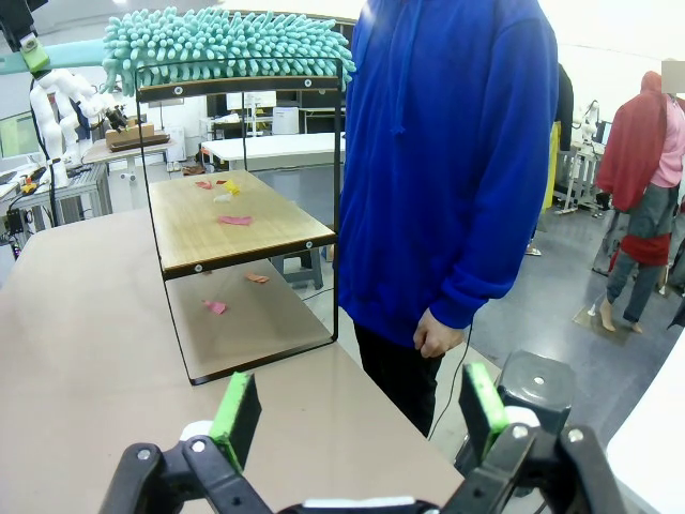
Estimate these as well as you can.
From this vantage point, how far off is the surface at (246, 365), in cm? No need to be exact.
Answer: roughly 48 cm
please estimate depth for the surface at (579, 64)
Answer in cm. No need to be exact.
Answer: roughly 437 cm
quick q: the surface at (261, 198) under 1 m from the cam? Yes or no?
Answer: yes
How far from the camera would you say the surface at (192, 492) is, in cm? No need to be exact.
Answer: roughly 9 cm
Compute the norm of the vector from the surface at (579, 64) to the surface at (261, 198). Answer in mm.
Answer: roughly 5993 mm
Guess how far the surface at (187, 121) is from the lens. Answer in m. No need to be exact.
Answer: roughly 5.76 m
